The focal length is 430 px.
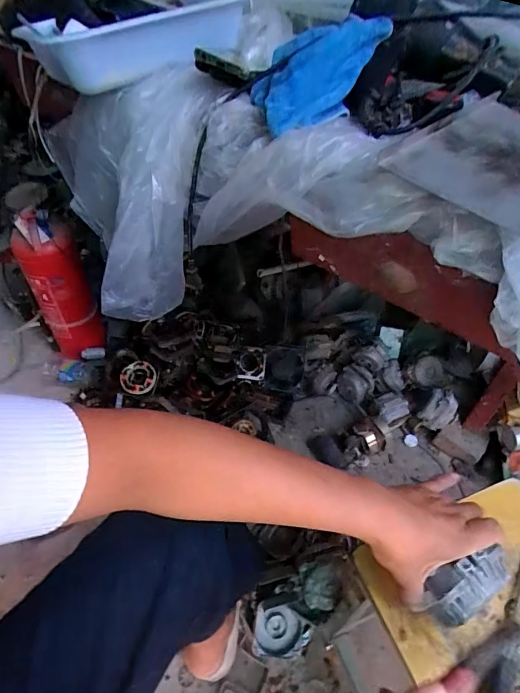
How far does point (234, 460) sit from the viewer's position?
12.45 inches

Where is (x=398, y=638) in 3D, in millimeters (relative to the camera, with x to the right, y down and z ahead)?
(135, 284, 411)

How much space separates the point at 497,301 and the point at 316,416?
74.3 centimetres

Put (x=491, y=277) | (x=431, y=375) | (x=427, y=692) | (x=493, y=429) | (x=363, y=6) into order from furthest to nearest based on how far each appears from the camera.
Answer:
(x=431, y=375) → (x=493, y=429) → (x=363, y=6) → (x=491, y=277) → (x=427, y=692)

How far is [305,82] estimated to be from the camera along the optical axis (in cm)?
49.9

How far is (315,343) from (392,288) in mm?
576

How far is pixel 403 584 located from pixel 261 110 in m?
0.55

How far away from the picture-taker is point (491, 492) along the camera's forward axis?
1.670 feet

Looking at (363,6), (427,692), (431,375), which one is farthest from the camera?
(431,375)

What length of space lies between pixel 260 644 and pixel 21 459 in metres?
0.65

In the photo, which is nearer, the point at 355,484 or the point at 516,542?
the point at 355,484

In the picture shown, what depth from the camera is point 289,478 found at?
333mm

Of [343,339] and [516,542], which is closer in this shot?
[516,542]

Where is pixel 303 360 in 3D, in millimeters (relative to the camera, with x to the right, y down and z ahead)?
(110, 37, 1077)

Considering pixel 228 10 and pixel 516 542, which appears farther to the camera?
pixel 228 10

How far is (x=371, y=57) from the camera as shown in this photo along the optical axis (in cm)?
52.5

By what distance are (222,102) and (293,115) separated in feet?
0.36

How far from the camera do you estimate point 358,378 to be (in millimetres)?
1053

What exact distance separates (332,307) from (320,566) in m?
0.71

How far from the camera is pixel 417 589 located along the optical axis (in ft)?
1.24

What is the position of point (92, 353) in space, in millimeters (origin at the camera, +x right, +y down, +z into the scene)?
(-440, 18, 1113)

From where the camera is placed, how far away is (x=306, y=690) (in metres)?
0.72

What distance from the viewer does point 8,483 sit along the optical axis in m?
0.22
